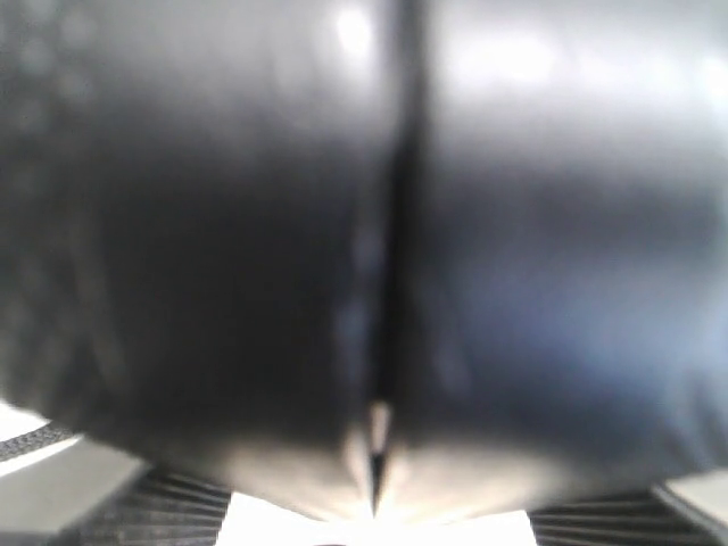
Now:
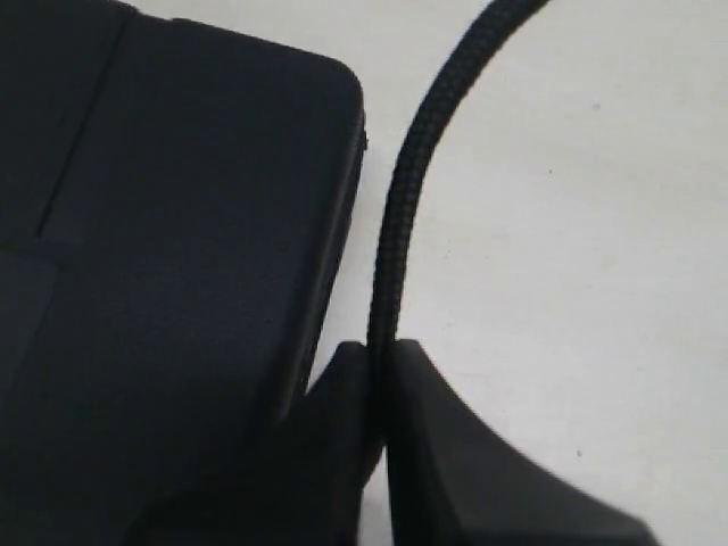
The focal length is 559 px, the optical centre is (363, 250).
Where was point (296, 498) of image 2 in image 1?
on the gripper
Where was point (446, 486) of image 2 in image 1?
on the gripper
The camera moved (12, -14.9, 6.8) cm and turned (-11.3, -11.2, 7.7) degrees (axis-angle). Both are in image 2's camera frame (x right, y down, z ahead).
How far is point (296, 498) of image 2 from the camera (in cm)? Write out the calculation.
Same point in image 1: it moves with the camera, so can't triangulate
Depth ≈ 5.9 cm
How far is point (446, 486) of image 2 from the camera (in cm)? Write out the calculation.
Same point in image 1: it moves with the camera, so can't triangulate
Depth ≈ 6.3 cm
